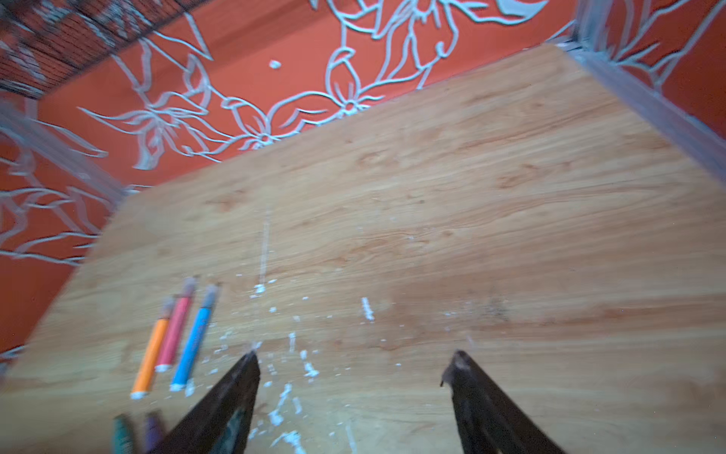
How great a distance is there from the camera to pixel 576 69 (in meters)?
0.404

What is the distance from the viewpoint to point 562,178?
312 millimetres

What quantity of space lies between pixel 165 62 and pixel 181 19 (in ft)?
0.327

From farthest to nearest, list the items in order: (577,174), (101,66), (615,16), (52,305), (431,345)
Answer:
(52,305) > (101,66) > (615,16) > (577,174) > (431,345)

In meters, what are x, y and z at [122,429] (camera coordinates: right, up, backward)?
(-0.295, -0.250, -0.323)

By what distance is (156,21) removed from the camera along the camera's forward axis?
0.445m

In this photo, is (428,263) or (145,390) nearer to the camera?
(428,263)

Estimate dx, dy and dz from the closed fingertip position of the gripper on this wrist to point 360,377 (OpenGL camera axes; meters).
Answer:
(0.008, -0.106, -0.174)

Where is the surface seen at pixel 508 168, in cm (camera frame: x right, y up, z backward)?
(21.0, 6.5, -34.7)

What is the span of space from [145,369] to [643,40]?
2.841ft

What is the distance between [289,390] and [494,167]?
0.374 metres

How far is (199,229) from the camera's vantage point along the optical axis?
1.734 ft

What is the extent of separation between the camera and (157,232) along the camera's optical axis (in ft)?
1.901

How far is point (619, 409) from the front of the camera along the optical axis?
194 mm

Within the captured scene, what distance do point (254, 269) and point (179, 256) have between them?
205mm

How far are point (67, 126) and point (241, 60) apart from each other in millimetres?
490

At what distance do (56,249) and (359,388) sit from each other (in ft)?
2.710

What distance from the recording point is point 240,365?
0.085 metres

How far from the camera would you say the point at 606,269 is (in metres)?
0.246

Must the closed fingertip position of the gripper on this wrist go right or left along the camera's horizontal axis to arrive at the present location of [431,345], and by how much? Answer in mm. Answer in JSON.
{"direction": "right", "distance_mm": 80}

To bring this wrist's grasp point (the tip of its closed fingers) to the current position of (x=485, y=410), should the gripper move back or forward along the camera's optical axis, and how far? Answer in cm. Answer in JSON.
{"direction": "back", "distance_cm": 2.4}

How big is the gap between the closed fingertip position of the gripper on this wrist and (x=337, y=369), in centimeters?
21.5

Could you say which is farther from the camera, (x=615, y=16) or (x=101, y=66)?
(x=101, y=66)

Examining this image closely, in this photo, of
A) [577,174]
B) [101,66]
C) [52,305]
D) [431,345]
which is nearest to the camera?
[431,345]

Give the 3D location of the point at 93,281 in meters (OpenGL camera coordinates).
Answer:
(-0.576, -0.129, -0.561)

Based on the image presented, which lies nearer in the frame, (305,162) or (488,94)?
(488,94)

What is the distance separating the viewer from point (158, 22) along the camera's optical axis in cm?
44.3
